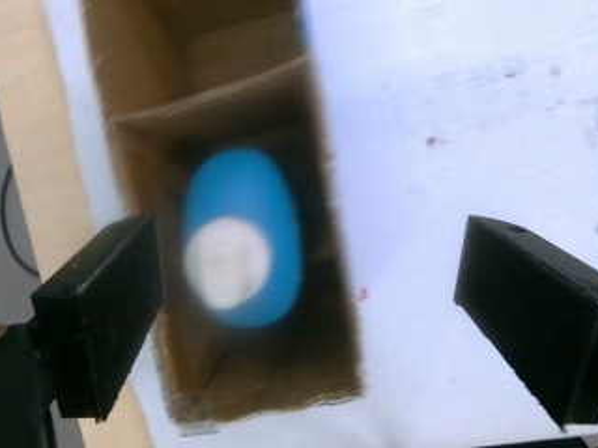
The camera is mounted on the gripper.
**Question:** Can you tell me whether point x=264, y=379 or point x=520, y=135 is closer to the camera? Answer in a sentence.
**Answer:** The closer one is point x=264, y=379.

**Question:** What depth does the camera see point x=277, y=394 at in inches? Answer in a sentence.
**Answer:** I'd say 8.5 inches.

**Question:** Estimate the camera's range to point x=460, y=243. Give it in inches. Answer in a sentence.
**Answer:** That's 13.1 inches.

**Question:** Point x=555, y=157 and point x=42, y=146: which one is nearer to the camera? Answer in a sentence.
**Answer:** That's point x=555, y=157.

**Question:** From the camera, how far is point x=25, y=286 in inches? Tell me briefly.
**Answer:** Somewhere near 44.8 inches.

